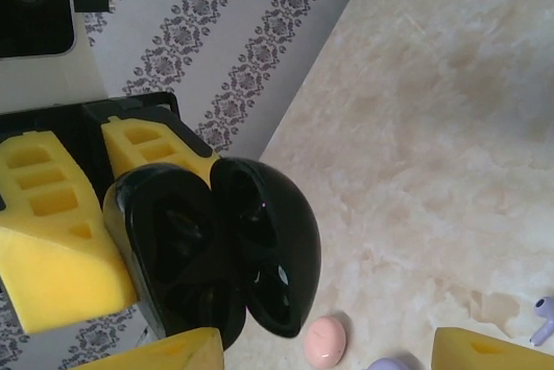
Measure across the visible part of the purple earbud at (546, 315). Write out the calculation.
True span ≈ 3.0 cm
Edges: (543, 342), (550, 296)
Span in pixels = √((550 - 543)² + (342 - 296)²) = 47 px
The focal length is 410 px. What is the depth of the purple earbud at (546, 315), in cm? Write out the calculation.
Depth = focal length × true span / span in pixels = 410 × 3.0 / 47 = 26.2 cm
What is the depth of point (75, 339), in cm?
71.1
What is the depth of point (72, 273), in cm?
9.5
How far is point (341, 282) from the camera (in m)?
0.430
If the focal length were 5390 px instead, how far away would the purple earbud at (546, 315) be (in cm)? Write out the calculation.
Depth = focal length × true span / span in pixels = 5390 × 3.0 / 47 = 344.0 cm
